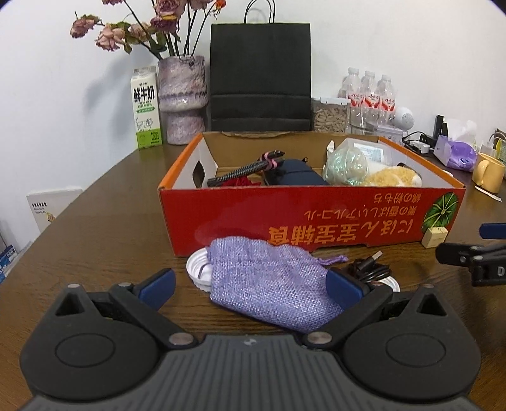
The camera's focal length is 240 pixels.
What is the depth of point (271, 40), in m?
0.47
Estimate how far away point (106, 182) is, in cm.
39.8
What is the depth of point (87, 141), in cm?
68.1
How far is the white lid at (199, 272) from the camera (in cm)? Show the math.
Actual span: about 1.9 cm
Opposite edges: (189, 276), (212, 268)
Span in the image = sqrt((212 - 189)^2 + (276 - 268)^2) = 24 px
Distance = focal length * actual span / span in the image = 240 * 1.9 / 24 = 19.0 cm
